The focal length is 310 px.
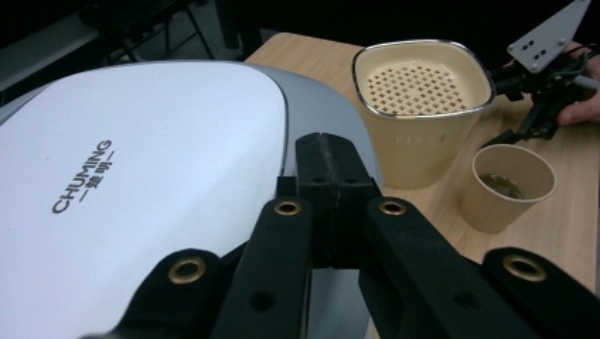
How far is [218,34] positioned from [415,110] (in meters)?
2.024

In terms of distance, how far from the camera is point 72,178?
0.418ft

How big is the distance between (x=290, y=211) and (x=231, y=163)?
2.15 inches

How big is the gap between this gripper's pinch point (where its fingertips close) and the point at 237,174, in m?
0.031

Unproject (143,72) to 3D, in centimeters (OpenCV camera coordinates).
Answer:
(-8.8, -5.5, 17.2)

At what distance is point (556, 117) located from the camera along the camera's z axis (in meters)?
0.365

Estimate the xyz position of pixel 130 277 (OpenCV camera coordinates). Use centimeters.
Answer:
(-5.4, 3.4, 9.7)

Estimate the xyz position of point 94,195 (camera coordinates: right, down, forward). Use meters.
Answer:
(-0.082, 0.010, 0.121)

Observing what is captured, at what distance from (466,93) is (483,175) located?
9.6 cm

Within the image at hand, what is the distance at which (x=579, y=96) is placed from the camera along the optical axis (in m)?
0.355

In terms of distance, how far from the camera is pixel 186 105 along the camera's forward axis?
0.150 meters

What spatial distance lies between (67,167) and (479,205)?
351mm

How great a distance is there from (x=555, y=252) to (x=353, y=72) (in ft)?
0.976

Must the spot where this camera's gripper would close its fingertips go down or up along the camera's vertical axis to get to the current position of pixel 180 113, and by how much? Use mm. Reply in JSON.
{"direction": "up", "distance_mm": 22}

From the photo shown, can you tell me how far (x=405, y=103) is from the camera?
1.153 ft

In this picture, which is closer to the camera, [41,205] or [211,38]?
[41,205]

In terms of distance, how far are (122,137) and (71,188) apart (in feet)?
0.098

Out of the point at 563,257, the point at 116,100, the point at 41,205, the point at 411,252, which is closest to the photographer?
the point at 411,252

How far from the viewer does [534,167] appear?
0.316 meters

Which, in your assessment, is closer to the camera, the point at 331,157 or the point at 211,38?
the point at 331,157

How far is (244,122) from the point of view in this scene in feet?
0.454

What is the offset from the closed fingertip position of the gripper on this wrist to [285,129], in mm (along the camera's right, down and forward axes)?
(-11, -13, 26)

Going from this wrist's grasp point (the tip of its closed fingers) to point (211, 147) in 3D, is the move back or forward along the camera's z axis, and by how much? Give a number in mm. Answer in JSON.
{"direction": "forward", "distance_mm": 23}

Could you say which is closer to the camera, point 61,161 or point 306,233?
point 306,233

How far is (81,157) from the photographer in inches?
5.29

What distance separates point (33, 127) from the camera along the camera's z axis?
150mm

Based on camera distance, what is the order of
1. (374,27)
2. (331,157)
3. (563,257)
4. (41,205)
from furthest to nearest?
(374,27), (563,257), (41,205), (331,157)
